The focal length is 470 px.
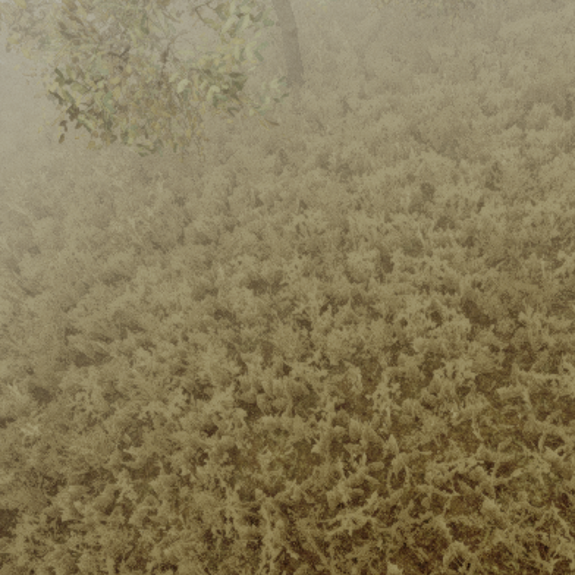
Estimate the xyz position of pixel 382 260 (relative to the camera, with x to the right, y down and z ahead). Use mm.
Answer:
(1444, -395, 7179)

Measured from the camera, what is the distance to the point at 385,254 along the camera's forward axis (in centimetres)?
722

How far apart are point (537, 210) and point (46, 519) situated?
7544 mm

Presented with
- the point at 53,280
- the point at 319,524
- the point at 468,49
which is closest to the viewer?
the point at 319,524

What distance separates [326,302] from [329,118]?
5.14m

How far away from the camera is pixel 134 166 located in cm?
1006

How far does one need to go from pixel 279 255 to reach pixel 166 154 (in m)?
4.54

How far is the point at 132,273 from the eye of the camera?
8.35 m

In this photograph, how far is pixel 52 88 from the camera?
25.0ft

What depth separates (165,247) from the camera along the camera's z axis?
28.9 feet

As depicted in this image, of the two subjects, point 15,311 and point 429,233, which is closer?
point 429,233

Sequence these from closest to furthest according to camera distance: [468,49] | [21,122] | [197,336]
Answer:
[197,336]
[468,49]
[21,122]

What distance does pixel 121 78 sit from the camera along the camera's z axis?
20.9ft

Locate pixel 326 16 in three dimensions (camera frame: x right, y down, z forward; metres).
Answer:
(1.03, -7.09, 12.81)

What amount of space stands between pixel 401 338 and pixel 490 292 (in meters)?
1.26

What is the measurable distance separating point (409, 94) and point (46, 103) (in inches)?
424

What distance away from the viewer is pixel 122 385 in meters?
6.30

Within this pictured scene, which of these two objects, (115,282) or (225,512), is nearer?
(225,512)

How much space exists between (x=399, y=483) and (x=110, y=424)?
3899 mm

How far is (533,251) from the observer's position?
6.49 m

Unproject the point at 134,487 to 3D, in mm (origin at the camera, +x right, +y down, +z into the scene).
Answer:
(-1962, 2575, 5884)

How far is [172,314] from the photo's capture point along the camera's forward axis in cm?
698

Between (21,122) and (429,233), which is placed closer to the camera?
(429,233)
